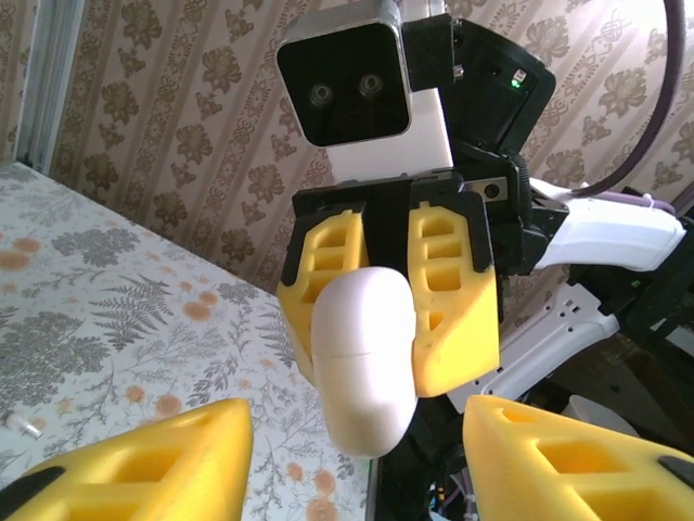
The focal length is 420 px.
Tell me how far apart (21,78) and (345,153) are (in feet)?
2.537

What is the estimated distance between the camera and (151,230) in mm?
809

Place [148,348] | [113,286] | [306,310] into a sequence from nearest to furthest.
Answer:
1. [306,310]
2. [148,348]
3. [113,286]

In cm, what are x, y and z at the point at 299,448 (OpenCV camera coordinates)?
(-6.3, 23.2, 52.1)

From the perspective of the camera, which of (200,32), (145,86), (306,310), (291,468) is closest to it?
(306,310)

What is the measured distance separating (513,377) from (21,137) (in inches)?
34.12

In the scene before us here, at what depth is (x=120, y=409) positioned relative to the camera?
1.469ft

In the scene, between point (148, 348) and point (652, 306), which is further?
point (148, 348)

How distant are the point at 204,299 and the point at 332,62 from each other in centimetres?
58.1

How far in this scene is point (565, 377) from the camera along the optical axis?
1.186 meters

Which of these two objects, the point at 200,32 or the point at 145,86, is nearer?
the point at 200,32

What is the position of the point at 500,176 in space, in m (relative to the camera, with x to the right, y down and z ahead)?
(0.061, -0.035, 0.172)

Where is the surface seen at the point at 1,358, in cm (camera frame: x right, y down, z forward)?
(-35.9, 10.0, 43.0)

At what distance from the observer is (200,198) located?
2.531ft

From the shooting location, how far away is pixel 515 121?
0.769 feet

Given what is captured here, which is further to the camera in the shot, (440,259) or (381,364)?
(440,259)

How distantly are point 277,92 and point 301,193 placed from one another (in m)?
0.571

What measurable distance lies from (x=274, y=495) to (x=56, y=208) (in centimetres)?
54.8

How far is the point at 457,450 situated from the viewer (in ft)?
1.556

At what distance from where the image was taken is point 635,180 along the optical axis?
681mm

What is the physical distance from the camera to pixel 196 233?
801 millimetres

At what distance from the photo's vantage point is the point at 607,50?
61.4 centimetres
